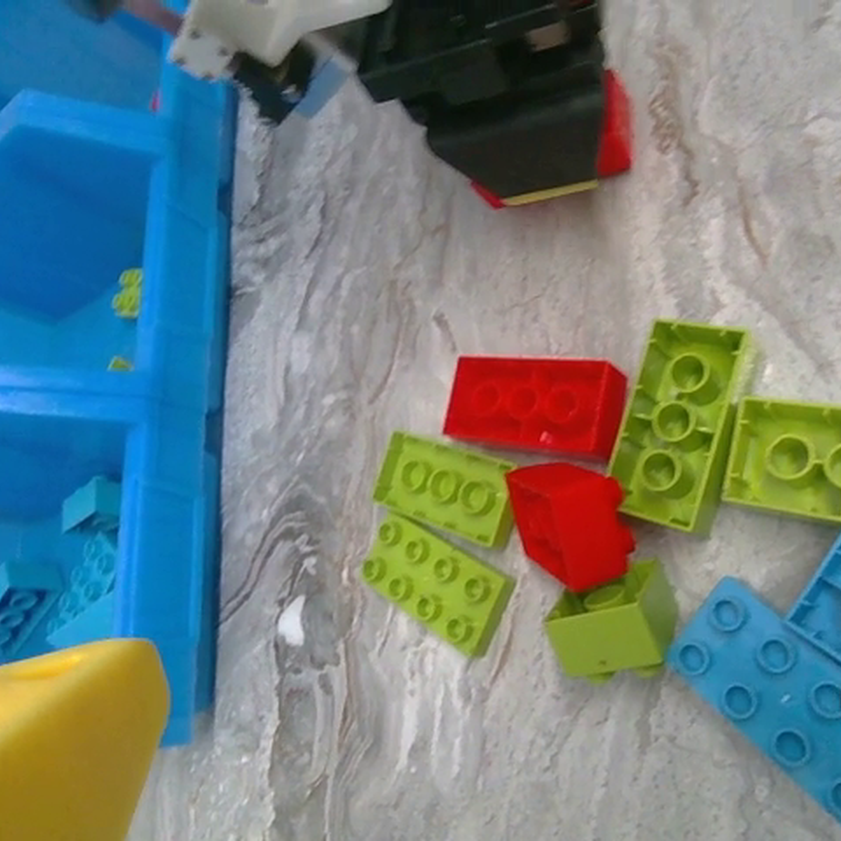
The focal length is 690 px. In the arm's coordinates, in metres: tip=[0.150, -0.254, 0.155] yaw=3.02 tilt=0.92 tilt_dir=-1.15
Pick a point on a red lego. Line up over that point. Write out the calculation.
Red lego: at (535, 405)
Going straight down, the gripper lands at: (750, 657)
Gap right in the image: about -0.065 m
Gap up in the image: about 0.084 m
Image right, in the arm's axes = (cos(yaw), sin(yaw)) = (cos(3.02), sin(3.02)) = (-0.993, 0.121)
Image up, in the arm's axes = (-sin(yaw), cos(yaw)) = (-0.121, -0.993)
Move = gap right * image right + gap up * image up = -0.065 * (-0.993, 0.121) + 0.084 * (-0.121, -0.993) = (0.054, -0.091) m
New position = tip + move = (0.150, -0.254) + (0.054, -0.091) = (0.204, -0.345) m
Distance to move = sqrt(0.054^2 + (-0.091)^2) = 0.106 m
Lined up before the move (within 0.02 m)? 0.106 >= 0.02, so no
